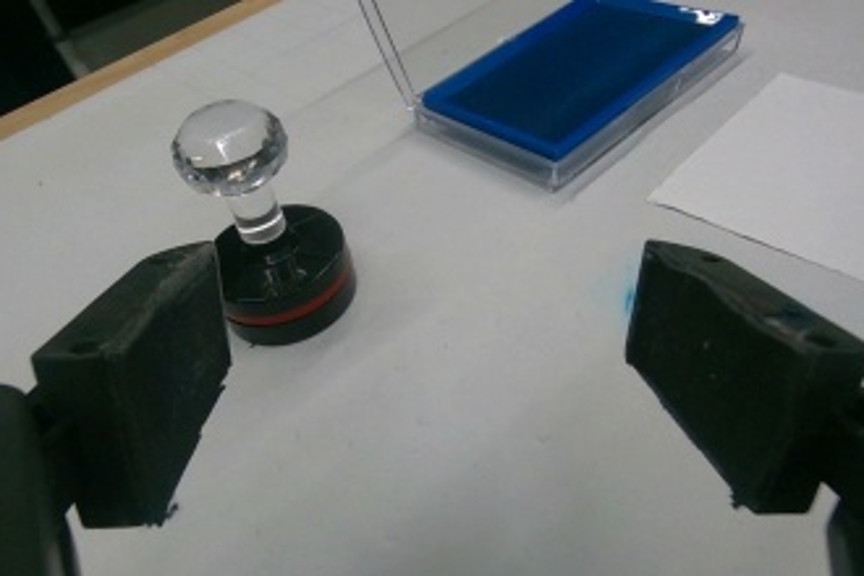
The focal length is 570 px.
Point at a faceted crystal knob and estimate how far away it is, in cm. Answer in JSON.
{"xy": [229, 142], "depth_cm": 16.5}
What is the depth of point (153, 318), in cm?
8.0
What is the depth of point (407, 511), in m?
0.156
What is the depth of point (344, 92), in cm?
32.3
